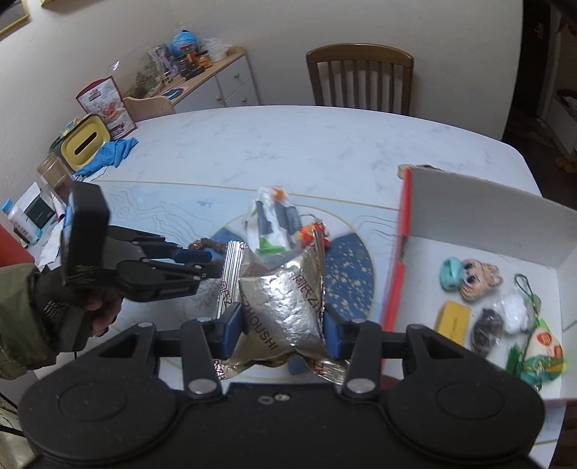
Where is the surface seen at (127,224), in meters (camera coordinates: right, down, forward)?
(-0.296, -0.041, 0.448)

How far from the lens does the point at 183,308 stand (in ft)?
1.055

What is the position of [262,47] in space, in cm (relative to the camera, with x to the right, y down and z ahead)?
(-9.8, -92.9, 99.9)

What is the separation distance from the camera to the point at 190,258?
30.4 centimetres

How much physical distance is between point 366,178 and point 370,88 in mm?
858

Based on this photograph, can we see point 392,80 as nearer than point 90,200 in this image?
No

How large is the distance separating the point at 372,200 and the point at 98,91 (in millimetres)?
858

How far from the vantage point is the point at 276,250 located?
29.6 centimetres

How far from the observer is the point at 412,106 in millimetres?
1013

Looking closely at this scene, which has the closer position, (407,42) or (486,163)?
(486,163)

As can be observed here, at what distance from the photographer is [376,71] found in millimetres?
910

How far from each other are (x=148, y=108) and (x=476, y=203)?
37.17 inches

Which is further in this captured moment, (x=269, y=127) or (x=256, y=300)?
(x=269, y=127)

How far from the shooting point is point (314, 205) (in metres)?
0.384

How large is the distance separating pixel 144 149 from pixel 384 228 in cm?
64.0

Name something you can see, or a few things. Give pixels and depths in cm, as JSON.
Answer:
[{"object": "foil snack bag", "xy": [281, 307], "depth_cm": 12.6}, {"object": "red box", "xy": [483, 231], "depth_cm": 26.2}]

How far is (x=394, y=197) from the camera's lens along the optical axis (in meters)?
0.366

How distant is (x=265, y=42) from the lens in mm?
975
